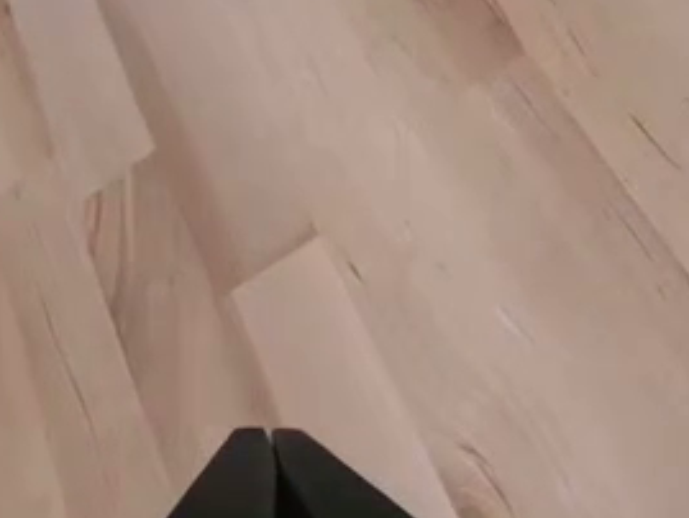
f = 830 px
**Question:** Has point (592, 242) got more than 21 centimeters of space between it and the camera? Write 1 for yes and 0 for no.
**Answer:** 1

**Question:** Has point (498, 265) got more than 12 centimeters of space between it and the camera? Write 1 for yes and 0 for no.
**Answer:** 1

**Question:** Has point (101, 516) got more than 13 centimeters of space between it and the camera? Write 1 for yes and 0 for no.
**Answer:** 1

**Question:** Has point (201, 419) got more than 15 centimeters of space between it and the camera? Write 1 for yes and 0 for no.
**Answer:** 1

